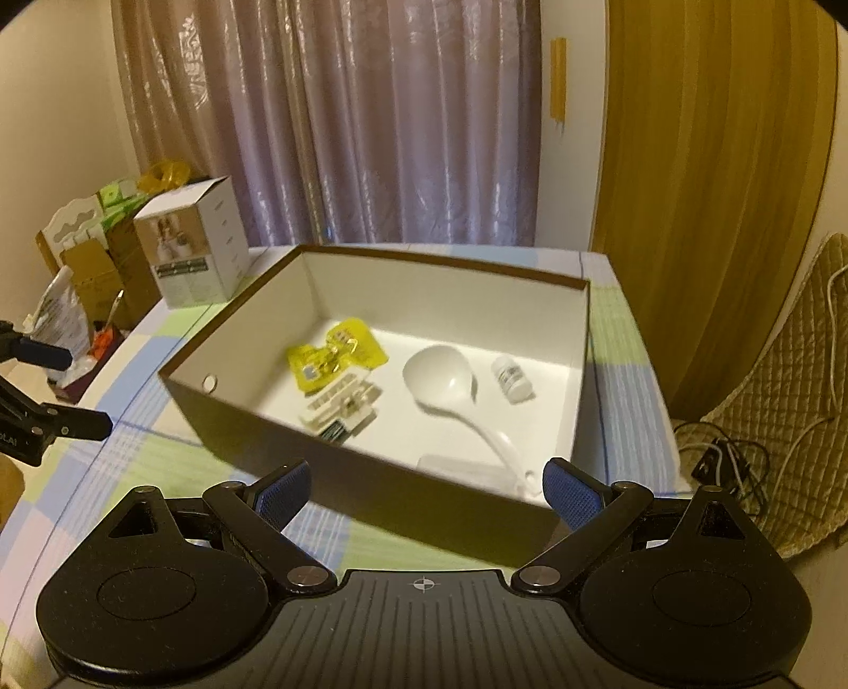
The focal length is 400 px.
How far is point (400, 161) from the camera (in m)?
1.30
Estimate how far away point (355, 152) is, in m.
1.28
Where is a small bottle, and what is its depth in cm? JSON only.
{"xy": [517, 388], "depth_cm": 38.3}
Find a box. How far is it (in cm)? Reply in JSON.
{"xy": [231, 381], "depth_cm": 38.2}
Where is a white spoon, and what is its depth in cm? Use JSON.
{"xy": [437, 374], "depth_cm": 41.0}
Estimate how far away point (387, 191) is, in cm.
139.0
